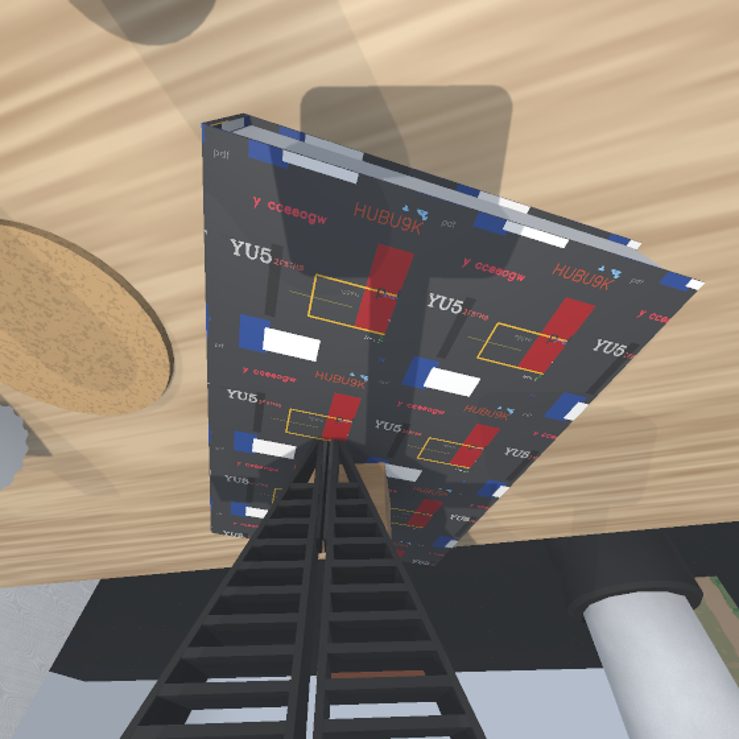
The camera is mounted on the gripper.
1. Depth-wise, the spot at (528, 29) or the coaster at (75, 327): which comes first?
spot at (528, 29)
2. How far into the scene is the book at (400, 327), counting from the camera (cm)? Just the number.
10.0
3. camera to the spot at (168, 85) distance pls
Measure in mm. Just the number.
90
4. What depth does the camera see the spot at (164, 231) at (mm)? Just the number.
114
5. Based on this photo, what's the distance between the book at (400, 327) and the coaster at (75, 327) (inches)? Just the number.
4.9
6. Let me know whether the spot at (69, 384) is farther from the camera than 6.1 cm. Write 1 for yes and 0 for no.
1
